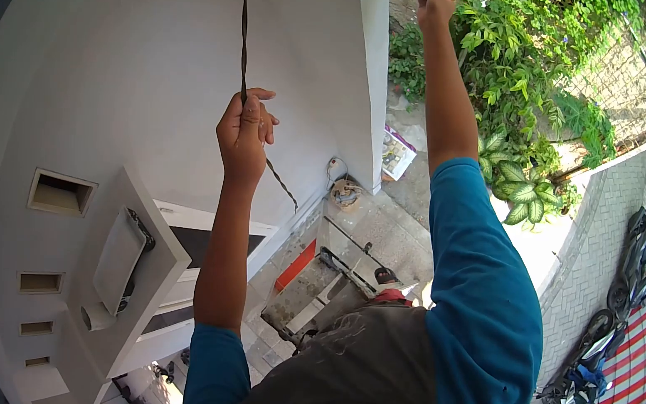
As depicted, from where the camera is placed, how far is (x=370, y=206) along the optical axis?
257.9 centimetres

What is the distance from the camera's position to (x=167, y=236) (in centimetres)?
57.8

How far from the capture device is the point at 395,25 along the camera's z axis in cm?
232.6

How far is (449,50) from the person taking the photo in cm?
36.6

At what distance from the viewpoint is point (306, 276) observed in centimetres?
71.4

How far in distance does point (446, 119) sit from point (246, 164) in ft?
1.05

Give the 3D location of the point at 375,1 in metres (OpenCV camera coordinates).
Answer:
(0.132, -0.482, 0.469)

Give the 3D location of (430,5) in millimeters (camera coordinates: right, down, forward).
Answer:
(210, -372, 349)

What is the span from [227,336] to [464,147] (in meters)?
0.48

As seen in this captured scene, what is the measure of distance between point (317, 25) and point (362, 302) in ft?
2.82

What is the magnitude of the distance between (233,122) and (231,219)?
0.13 metres

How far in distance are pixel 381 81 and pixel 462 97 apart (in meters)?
0.55

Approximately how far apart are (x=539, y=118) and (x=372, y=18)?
2.57 metres

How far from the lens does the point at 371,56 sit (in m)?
0.67

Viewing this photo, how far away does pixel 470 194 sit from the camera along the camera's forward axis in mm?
285

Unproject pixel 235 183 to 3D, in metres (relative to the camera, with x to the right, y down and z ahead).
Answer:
(-0.110, -0.024, 0.311)

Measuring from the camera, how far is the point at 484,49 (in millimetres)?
1506

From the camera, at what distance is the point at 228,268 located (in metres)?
0.35
